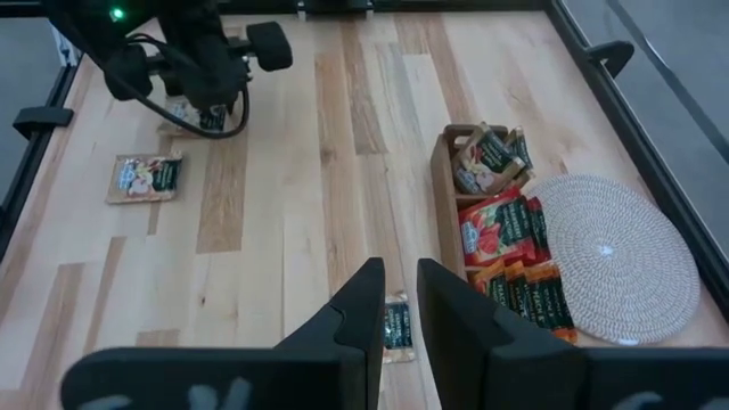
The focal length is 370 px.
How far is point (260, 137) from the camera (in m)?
0.457
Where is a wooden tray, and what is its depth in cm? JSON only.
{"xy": [453, 201], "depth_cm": 37.0}
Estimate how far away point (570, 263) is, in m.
0.390
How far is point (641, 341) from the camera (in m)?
0.353
